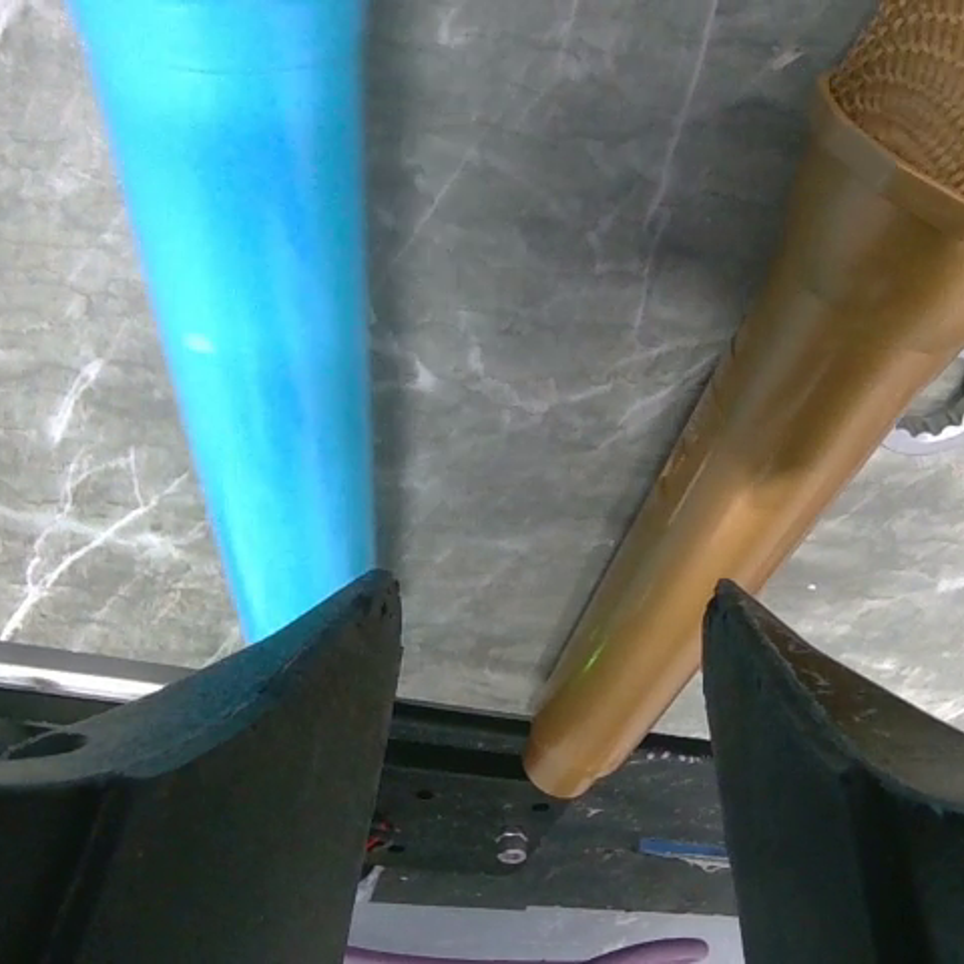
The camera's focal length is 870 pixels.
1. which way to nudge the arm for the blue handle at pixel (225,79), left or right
left
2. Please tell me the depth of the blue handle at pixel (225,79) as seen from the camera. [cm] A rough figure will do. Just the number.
11
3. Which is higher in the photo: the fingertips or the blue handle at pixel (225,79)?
the blue handle at pixel (225,79)
